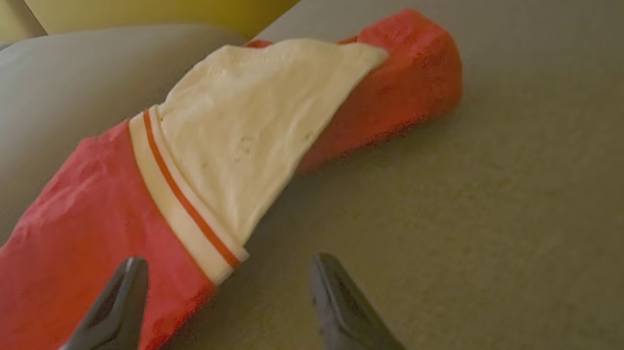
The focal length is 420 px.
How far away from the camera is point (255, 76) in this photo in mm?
213

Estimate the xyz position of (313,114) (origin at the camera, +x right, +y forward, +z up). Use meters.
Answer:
(0.000, 0.188, 0.026)

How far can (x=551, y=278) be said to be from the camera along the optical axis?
15.8 cm

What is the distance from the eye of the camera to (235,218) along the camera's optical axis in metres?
0.171

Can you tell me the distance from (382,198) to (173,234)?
94 mm

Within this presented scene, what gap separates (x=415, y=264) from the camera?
0.566 feet

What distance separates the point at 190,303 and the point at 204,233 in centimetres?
3.0

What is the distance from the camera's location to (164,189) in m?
0.189

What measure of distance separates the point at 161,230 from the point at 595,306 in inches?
6.17

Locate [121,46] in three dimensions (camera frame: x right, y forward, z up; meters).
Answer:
(-0.335, 0.711, 0.229)

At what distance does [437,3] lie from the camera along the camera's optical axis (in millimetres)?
324

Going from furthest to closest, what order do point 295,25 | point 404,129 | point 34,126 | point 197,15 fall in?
1. point 197,15
2. point 34,126
3. point 295,25
4. point 404,129

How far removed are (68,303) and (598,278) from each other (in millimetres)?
198

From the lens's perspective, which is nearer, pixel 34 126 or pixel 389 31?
pixel 389 31

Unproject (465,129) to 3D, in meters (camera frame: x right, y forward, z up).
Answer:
(0.071, 0.220, 0.021)

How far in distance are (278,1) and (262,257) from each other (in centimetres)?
54.7

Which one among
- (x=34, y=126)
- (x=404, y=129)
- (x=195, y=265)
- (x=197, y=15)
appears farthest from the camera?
(x=197, y=15)

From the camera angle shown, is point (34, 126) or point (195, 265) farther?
point (34, 126)

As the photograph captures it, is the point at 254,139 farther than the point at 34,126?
No

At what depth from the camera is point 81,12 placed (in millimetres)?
1024

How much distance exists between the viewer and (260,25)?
2.208 feet

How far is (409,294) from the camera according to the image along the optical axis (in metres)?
0.164

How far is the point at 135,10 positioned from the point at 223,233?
0.844 meters
